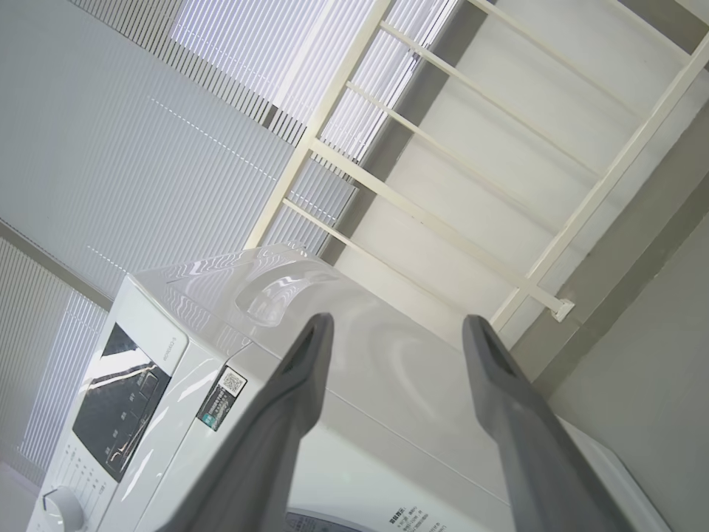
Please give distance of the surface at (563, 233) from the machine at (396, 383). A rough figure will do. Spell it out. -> Seven hundred eighty-four millimetres
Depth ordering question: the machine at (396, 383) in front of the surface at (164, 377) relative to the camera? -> No
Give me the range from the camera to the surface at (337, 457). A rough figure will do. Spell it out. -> Three hundred ten millimetres
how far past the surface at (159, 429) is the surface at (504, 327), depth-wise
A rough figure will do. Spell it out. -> Seven hundred eleven millimetres
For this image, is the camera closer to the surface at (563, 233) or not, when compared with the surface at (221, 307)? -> No
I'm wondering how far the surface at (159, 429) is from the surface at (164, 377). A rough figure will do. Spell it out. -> Fifty-four millimetres
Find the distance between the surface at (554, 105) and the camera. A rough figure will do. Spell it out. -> Nine hundred nineteen millimetres
